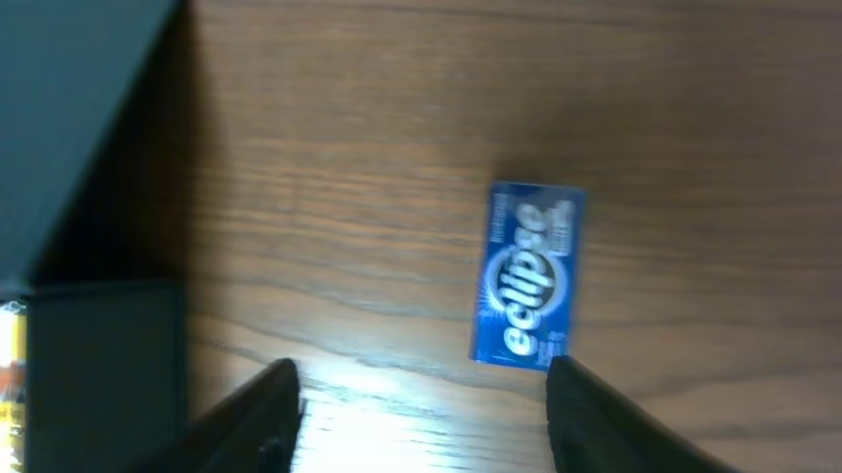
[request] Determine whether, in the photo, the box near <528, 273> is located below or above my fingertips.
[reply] above
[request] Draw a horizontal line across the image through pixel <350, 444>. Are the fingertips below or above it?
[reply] above
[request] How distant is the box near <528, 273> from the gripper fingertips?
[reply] 9.5 centimetres
